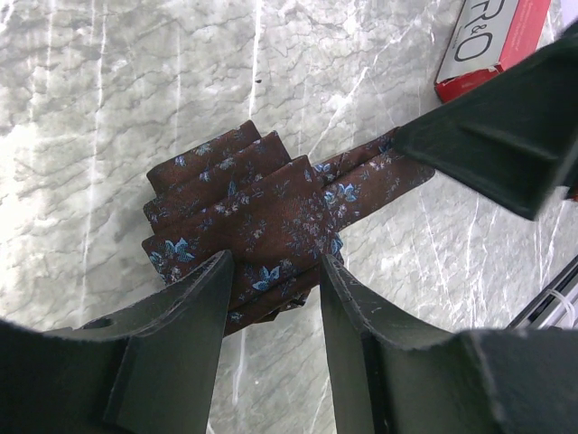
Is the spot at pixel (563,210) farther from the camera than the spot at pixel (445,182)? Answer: Yes.
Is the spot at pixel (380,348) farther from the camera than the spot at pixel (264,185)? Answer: No.
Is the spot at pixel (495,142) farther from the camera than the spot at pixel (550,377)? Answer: Yes.
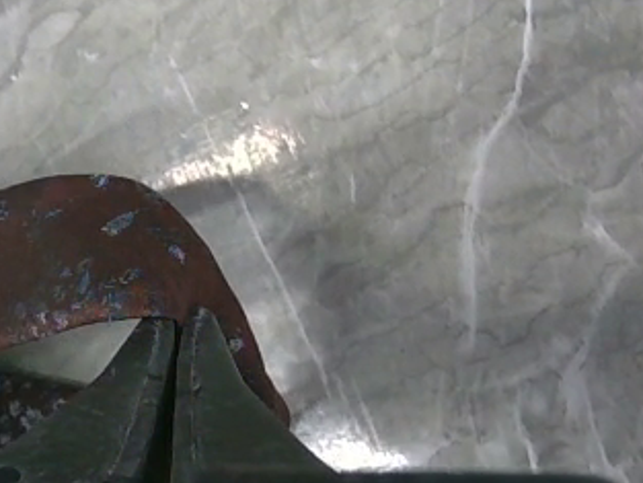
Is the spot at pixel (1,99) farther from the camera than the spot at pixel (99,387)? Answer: Yes.
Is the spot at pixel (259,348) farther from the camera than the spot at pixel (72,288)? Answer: Yes.
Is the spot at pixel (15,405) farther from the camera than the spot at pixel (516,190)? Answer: Yes.
